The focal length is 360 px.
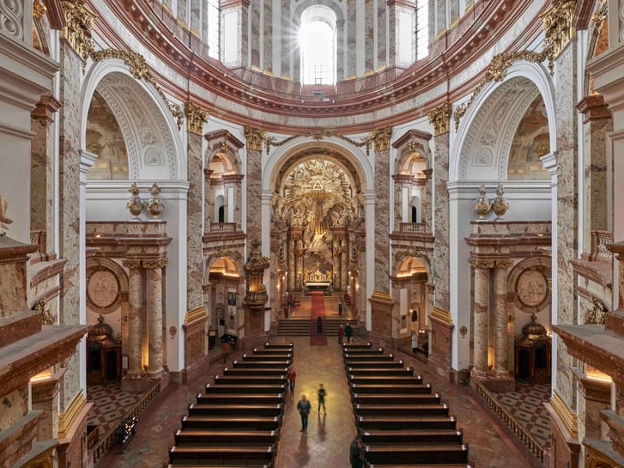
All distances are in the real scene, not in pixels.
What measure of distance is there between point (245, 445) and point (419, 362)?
9.76m

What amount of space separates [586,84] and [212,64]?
45.4ft

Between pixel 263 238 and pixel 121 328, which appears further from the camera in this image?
pixel 263 238

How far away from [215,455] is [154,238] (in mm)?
7746

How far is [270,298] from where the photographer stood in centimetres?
2027

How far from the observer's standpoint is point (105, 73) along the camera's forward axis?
10048 millimetres

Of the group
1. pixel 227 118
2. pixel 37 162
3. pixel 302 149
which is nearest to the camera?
pixel 37 162

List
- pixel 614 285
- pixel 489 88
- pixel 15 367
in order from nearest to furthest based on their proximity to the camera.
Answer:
1. pixel 15 367
2. pixel 614 285
3. pixel 489 88

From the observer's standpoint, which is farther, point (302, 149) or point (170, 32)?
point (302, 149)

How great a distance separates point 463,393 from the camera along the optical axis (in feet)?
44.7

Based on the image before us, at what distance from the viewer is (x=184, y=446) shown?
9.46 metres

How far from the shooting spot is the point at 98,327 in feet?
49.6

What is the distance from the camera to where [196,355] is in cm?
1535

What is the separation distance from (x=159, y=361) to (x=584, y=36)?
51.6ft

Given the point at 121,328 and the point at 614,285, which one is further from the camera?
the point at 121,328

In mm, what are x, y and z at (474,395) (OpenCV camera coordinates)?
(5885, 5833, 13254)

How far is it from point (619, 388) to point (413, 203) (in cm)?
1711

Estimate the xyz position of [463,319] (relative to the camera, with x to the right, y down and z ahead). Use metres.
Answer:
(5.87, 3.29, 14.13)

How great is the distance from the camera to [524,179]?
14.3 m

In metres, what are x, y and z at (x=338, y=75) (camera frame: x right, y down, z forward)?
(1.48, -8.73, 19.88)

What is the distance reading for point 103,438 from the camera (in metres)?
10.2

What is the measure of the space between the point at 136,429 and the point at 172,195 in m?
7.93

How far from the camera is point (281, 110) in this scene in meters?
19.2
